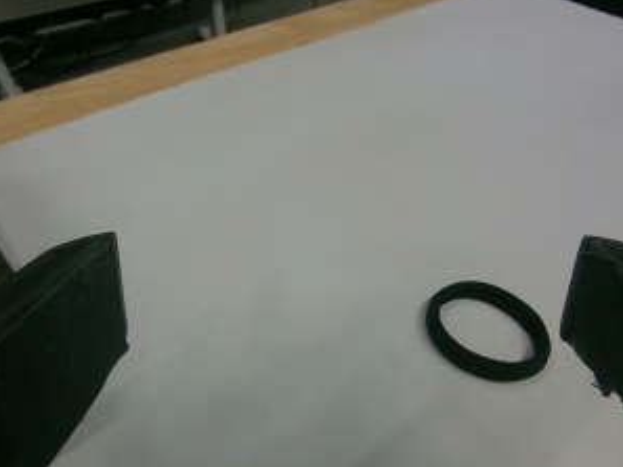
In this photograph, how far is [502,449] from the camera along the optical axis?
0.16 m

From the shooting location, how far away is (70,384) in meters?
0.07

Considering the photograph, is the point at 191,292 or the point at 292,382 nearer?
the point at 292,382

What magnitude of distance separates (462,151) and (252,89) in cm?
15.4

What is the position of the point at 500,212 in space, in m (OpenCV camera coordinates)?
(0.102, -0.011, 0.249)

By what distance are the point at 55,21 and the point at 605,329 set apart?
6.120 feet

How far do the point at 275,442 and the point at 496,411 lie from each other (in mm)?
84

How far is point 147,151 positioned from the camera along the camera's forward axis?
0.914 ft

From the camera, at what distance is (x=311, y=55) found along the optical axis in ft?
1.21

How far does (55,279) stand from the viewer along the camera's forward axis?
6.9 centimetres

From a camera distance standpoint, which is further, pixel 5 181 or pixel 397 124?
pixel 397 124

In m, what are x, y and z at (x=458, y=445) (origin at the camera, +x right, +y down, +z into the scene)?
(0.053, 0.076, 0.165)

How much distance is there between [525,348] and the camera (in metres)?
0.19

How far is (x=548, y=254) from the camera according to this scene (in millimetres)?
229

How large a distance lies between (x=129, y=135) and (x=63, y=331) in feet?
0.81

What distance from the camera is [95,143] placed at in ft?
0.93

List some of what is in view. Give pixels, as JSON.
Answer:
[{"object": "ring", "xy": [487, 329]}]

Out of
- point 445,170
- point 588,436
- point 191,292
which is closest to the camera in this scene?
point 588,436
